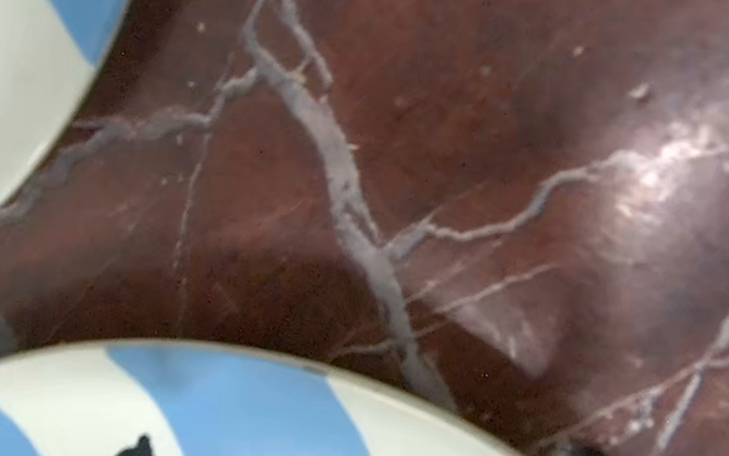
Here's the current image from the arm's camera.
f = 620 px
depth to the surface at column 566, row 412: 0.117 m
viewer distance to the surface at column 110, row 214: 0.111 m
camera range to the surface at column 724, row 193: 0.097 m
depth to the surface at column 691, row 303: 0.105 m
